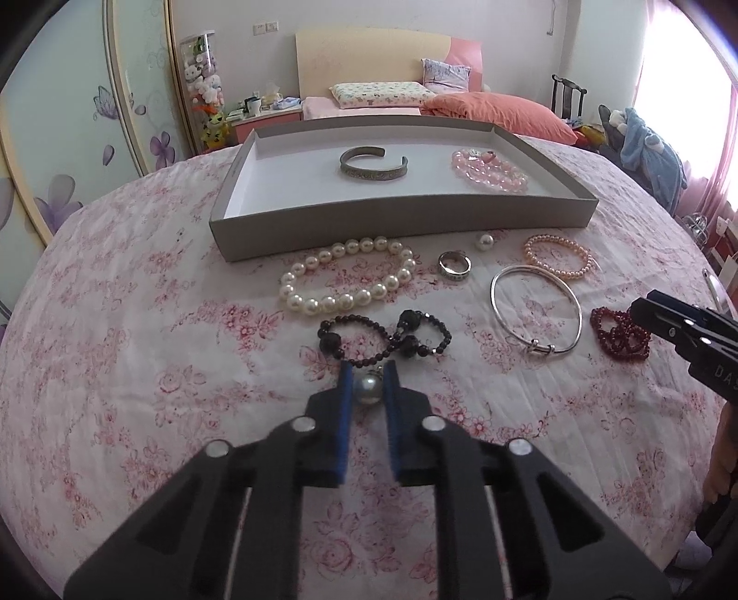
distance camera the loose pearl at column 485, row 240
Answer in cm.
The camera is 18.0 centimeters from the loose pearl at column 485, row 240.
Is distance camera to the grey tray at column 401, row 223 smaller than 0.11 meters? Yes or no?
no
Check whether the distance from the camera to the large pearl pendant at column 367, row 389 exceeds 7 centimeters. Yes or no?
yes
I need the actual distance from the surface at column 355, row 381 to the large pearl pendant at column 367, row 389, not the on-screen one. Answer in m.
Close to 0.010 meters.
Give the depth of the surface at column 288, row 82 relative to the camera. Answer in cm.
154.4 centimeters from the camera.
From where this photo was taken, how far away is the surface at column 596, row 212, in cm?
The camera is 24.1 centimeters from the surface at column 596, row 212.
